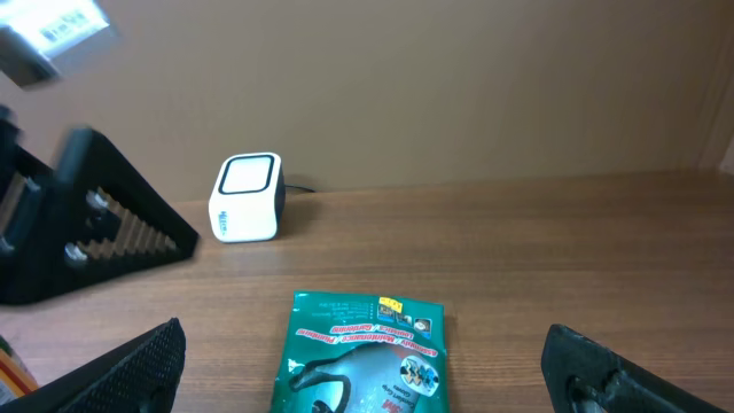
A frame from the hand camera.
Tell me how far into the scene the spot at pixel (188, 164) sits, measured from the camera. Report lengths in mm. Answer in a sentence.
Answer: The distance from the camera to the spot at pixel (188, 164) is 637 mm.
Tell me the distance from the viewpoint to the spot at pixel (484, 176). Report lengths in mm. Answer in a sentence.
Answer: The spot at pixel (484, 176) has a depth from the camera of 626 mm.
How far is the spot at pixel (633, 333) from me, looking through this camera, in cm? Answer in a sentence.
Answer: The spot at pixel (633, 333) sits 32 cm from the camera.
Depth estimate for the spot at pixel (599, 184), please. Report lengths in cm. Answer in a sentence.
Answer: The spot at pixel (599, 184) appears at a camera distance of 59 cm.
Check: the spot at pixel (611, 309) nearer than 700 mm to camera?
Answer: Yes.
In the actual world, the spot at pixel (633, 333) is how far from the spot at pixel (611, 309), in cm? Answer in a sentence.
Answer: The actual distance between the spot at pixel (633, 333) and the spot at pixel (611, 309) is close to 3 cm.
